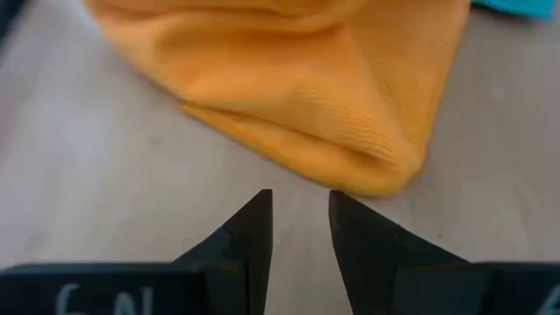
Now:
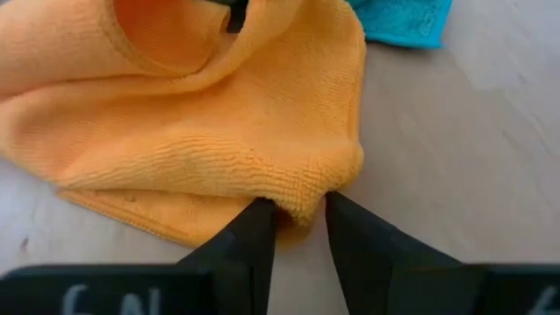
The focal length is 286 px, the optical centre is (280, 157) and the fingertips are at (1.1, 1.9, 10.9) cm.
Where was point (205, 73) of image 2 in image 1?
[320, 16]
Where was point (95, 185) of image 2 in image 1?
[213, 105]
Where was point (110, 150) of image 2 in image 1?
[233, 75]
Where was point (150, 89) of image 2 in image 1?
[273, 26]
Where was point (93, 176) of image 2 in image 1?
[214, 97]
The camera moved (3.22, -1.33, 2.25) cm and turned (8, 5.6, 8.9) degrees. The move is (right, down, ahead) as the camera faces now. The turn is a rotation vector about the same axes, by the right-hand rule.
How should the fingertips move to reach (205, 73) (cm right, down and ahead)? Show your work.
Same point in image 1: (320, 16)
Lens distortion: small
Corrected for the turn = (320, 16) rotated by (-8, -5.6, -8.9) degrees = (273, 61)
Disparity in x = 273 - 205 = 68 px
Pixels from centre = 273 - 280 = -7 px
Depth = (focal length × move right - pixels from centre × move ahead) / disparity = (286 × 3.22 - (-7) × 2.25) / 68 = (920.92 - (-15.75)) / 68 = 936.67 / 68 = 13.8 cm
Right of the camera = (x - centre x) × depth / focal length = (205 - 280) × 13.8 / 286 = -3.6 cm
Down from the camera = (y - centre y) × depth / focal length = (73 - 157) × 13.8 / 286 = -4.1 cm
From the fingertips = (right, down, depth) - fingertips = (-3.6, -4.1, 13.8) - (1.1, 1.9, 10.9) = (-4.7, -6.0, 2.9) cm
Between the fingers? no
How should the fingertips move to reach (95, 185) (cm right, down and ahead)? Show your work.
Same point in image 1: (213, 105)
Lens distortion: small
Corrected for the turn = (213, 105) rotated by (-8, -5.6, -8.9) degrees = (180, 158)
Disparity in x = 180 - 95 = 85 px
Pixels from centre = 180 - 280 = -100 px
Depth = (focal length × move right - pixels from centre × move ahead) / disparity = (286 × 3.22 - (-100) × 2.25) / 85 = (920.92 - (-225)) / 85 = 1145.92 / 85 = 13.5 cm
Right of the camera = (x - centre x) × depth / focal length = (95 - 280) × 13.5 / 286 = -8.7 cm
Down from the camera = (y - centre y) × depth / focal length = (185 - 157) × 13.5 / 286 = 1.3 cm
From the fingertips = (right, down, depth) - fingertips = (-8.7, 1.3, 13.5) - (1.1, 1.9, 10.9) = (-9.8, -0.6, 2.6) cm
Between the fingers? no
